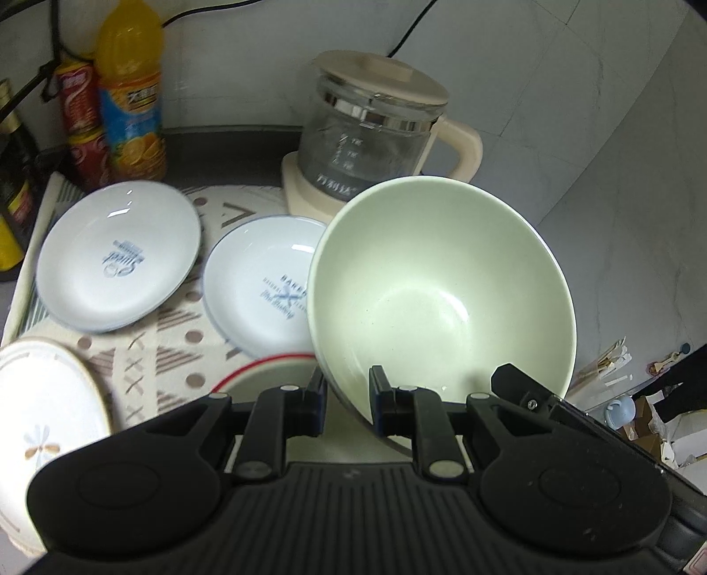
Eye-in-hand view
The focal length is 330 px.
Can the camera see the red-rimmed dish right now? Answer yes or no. Yes
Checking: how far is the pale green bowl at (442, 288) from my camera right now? The camera is 0.199 m from the pale green bowl at (442, 288).
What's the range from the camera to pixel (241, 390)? 0.186 m or so.
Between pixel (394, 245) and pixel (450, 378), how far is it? Somewhere around 0.085 m.
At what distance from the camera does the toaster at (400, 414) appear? I don't see any toaster in this image.
